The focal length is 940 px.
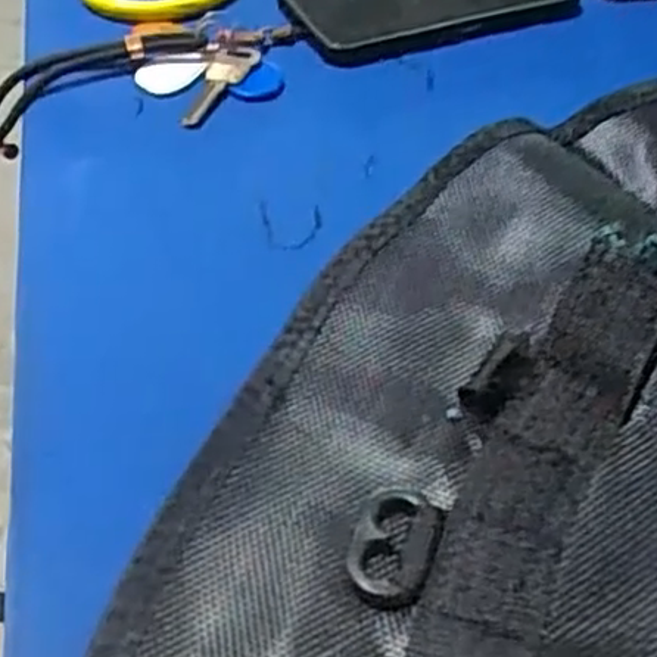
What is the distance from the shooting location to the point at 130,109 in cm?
45.9

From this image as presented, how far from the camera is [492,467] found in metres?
0.331

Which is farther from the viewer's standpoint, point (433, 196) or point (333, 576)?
point (433, 196)

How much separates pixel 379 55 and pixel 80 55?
0.521ft

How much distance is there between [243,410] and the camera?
34.3 cm

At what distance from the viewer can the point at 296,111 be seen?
0.473 metres

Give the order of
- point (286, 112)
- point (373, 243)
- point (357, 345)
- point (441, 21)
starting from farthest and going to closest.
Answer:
point (441, 21)
point (286, 112)
point (373, 243)
point (357, 345)

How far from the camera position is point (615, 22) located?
574mm

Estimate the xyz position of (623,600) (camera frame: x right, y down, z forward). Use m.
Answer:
(0.091, 0.084, 0.304)

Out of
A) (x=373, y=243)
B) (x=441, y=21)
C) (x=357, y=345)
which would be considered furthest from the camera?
(x=441, y=21)

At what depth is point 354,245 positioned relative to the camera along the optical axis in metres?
0.403

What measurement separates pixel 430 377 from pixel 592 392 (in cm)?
5.7

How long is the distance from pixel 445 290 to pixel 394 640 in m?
0.142

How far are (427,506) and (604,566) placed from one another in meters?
0.058

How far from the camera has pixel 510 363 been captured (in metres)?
0.353

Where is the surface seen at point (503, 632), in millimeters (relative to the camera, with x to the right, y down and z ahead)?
(52, 91, 294)

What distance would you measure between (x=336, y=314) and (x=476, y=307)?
0.055m

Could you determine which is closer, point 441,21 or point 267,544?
point 267,544

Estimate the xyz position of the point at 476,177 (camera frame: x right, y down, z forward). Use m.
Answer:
(0.065, -0.067, 0.415)

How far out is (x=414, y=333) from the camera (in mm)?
368

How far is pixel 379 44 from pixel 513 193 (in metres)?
0.149

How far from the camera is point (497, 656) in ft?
0.949

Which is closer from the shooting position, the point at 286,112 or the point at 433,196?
the point at 433,196
